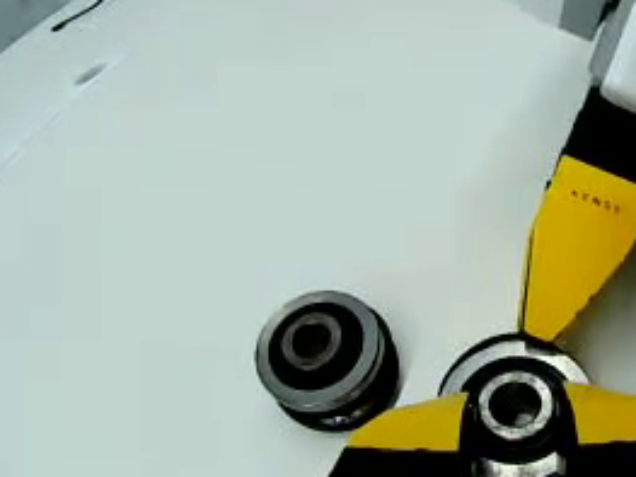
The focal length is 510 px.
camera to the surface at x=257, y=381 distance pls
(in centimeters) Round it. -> 18 cm.
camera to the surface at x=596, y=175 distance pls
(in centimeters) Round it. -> 11 cm.
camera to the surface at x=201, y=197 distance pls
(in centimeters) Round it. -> 26 cm.
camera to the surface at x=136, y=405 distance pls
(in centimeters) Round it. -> 19 cm.
